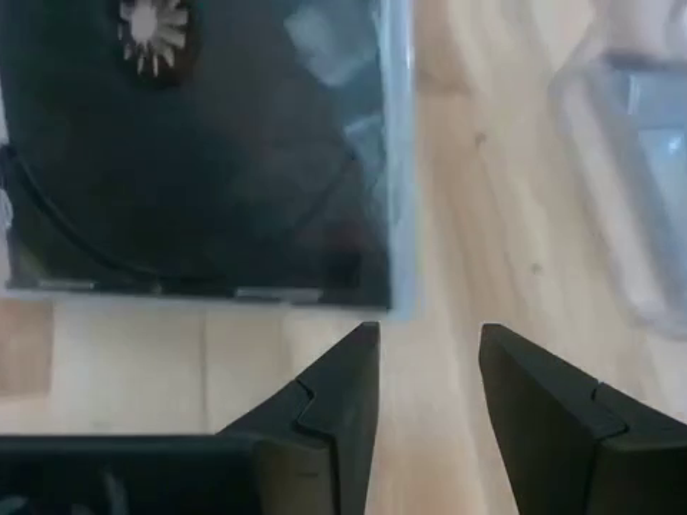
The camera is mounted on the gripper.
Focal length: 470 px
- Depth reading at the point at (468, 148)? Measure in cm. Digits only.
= 20.3
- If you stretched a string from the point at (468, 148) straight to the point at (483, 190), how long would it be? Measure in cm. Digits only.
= 2.2
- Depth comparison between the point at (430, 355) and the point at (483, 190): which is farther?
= point at (483, 190)
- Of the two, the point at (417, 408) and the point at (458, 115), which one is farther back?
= point at (458, 115)
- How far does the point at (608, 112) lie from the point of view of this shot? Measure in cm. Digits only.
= 22.9
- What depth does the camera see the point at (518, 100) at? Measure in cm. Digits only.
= 22.0
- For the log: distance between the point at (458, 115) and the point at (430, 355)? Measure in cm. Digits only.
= 11.1
